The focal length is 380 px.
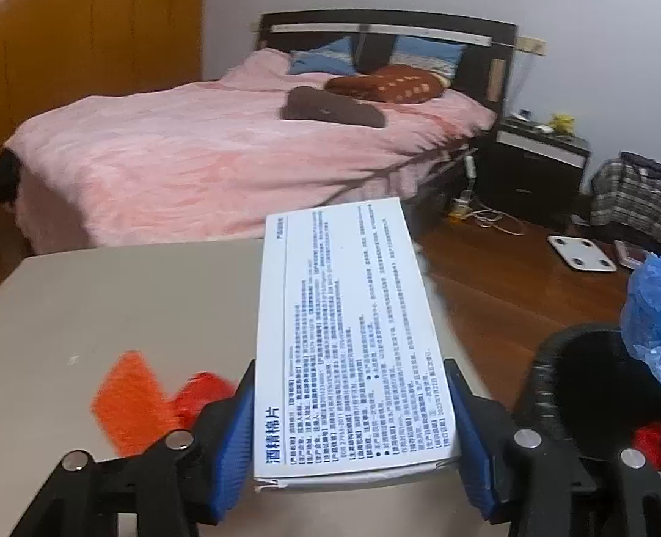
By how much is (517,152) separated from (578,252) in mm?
573

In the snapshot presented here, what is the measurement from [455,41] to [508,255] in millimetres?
1303

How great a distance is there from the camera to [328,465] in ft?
0.278

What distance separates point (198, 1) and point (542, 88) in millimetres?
3015

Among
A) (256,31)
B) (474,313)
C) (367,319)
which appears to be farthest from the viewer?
(256,31)

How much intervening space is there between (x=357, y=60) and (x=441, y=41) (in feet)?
1.884

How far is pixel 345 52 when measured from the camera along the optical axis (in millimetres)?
2145

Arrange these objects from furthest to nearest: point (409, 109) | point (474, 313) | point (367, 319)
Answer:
point (409, 109) → point (474, 313) → point (367, 319)

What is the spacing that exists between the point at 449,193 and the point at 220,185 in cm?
120.8

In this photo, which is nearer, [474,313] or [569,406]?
[569,406]

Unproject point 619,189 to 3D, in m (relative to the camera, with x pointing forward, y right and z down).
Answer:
(1.434, 1.437, -0.403)

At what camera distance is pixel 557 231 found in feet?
5.476

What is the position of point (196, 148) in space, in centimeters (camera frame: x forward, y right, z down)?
(71.0, -27.8, -24.6)

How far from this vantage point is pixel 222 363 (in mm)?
309

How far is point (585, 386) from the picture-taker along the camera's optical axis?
33.1cm

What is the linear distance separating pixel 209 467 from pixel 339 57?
2.483 meters

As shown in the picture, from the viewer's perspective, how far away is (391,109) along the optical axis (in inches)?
52.34

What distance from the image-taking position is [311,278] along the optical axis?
12.5 centimetres

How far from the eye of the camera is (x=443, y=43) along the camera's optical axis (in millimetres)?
1804

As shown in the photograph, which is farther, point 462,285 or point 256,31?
point 256,31

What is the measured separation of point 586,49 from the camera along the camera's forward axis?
4.667 ft

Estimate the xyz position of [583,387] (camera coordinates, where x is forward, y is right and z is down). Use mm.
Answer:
(330, 276, 132)

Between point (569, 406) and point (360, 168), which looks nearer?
point (569, 406)
